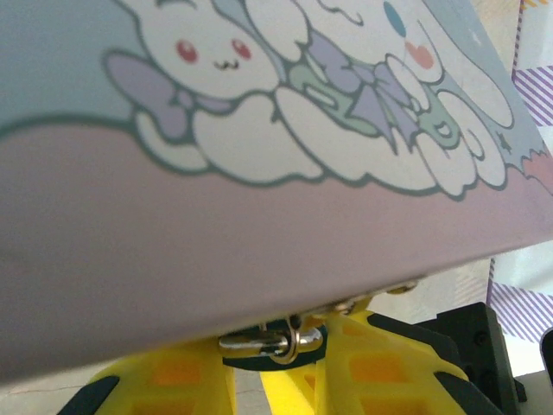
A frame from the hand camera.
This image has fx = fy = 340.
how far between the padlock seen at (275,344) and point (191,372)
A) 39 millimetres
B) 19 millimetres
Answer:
B) 19 millimetres
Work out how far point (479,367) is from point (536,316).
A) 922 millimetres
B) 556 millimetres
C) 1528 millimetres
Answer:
B) 556 millimetres
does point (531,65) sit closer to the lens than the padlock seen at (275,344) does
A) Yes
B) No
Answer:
B) No
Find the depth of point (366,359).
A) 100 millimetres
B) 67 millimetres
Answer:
B) 67 millimetres
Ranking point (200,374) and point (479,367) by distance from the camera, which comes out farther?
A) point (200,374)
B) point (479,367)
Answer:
B) point (479,367)
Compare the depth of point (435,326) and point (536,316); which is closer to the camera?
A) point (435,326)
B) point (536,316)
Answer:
A) point (435,326)
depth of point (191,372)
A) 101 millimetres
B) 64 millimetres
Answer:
B) 64 millimetres
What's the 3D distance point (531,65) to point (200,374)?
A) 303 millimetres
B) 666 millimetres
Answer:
B) 666 millimetres
